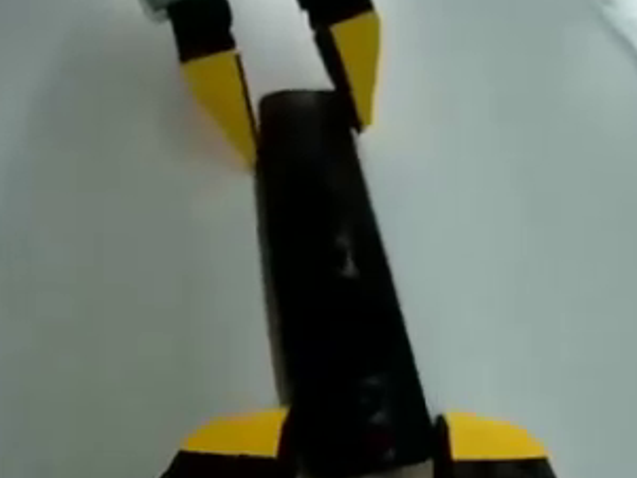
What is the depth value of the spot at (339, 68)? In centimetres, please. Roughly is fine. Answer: 16 centimetres
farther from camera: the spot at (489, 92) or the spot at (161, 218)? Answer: the spot at (489, 92)
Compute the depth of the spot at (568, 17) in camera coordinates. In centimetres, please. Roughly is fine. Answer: 26 centimetres
